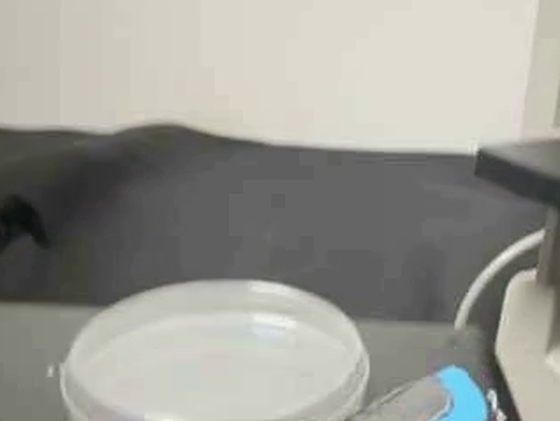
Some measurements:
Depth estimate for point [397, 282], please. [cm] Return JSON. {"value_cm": 68}
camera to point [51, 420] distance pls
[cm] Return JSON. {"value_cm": 23}
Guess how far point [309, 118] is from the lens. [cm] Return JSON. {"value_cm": 126}
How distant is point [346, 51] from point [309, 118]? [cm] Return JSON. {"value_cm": 12}
